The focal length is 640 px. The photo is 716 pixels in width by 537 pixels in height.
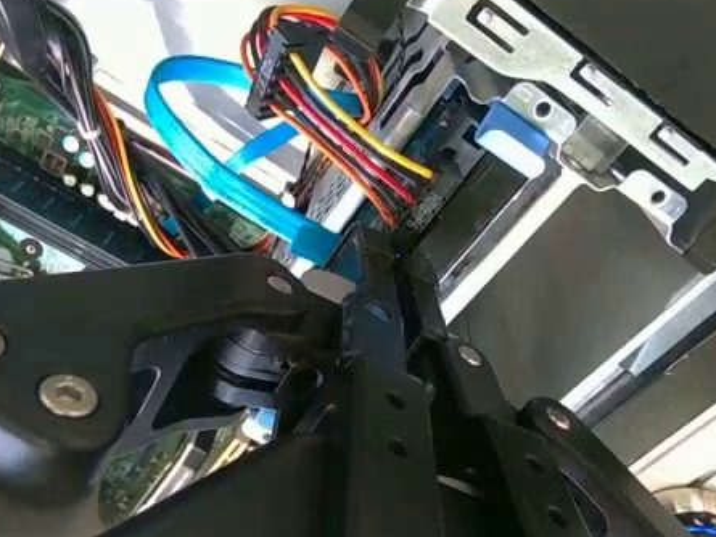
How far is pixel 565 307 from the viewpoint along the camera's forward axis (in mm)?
228

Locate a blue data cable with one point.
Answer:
[258,147]

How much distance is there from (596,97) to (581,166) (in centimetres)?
2.7

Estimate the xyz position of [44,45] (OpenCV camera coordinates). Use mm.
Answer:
(-100, -71, 204)

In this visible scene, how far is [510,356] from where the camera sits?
25.2 cm

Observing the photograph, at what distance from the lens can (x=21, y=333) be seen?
0.08m

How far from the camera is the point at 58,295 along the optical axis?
0.09 m

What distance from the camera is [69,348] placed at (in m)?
0.08

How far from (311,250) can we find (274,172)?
16.0 cm

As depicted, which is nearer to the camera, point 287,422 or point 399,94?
point 287,422

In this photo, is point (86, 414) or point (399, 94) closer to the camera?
point (86, 414)

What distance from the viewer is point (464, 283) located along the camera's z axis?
17.2 cm

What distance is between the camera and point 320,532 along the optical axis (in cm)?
7.3

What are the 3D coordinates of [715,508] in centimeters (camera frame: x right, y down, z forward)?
(23.3, 15.6, 40.9)

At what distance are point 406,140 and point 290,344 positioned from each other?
0.07 meters

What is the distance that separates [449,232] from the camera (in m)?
0.17

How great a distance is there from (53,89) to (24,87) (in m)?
0.08

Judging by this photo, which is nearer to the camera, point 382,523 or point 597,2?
point 382,523
